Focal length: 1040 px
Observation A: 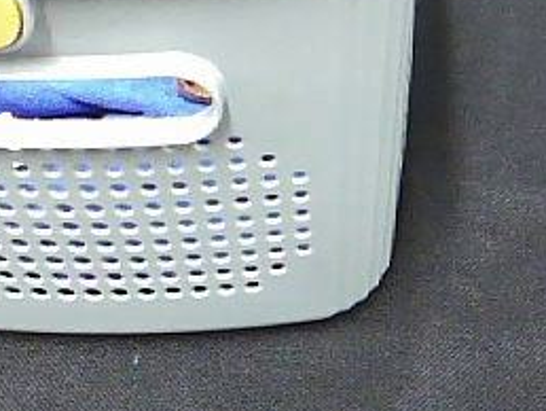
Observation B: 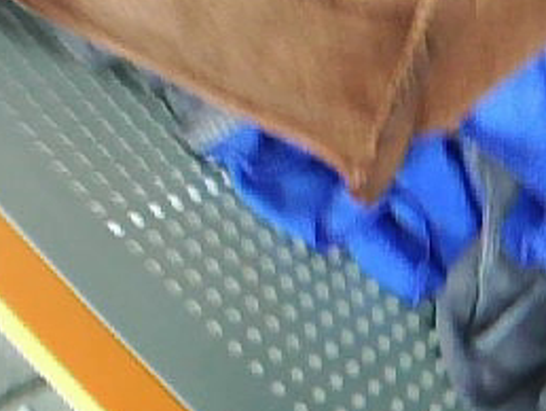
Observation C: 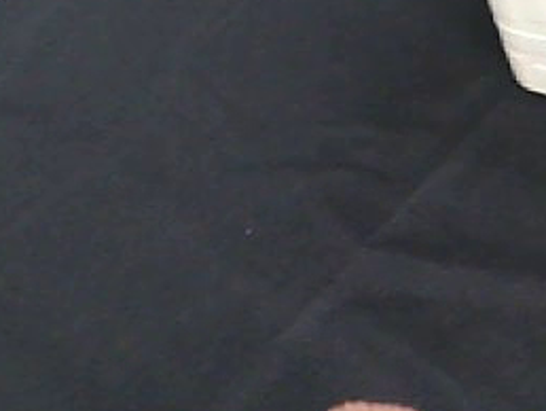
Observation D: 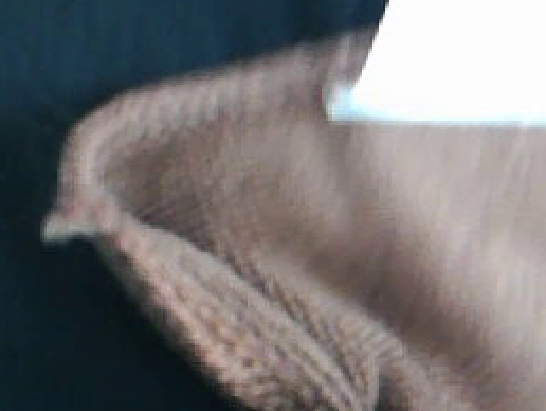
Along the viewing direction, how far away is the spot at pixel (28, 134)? 11.6 cm
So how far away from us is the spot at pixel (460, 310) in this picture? 12.8 cm
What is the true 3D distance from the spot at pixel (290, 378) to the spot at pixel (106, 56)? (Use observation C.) 42.4 cm
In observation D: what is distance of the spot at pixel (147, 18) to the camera 11.7 cm
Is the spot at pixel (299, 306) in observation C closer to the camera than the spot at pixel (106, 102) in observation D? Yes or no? no
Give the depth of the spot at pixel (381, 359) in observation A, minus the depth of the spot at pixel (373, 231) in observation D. 29.5 cm
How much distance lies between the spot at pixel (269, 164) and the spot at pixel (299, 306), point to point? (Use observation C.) 14.4 cm
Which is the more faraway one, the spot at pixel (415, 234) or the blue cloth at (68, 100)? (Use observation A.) the spot at pixel (415, 234)
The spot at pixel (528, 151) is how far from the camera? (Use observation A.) 49.1 cm
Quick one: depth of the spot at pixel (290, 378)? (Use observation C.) 71.0 cm
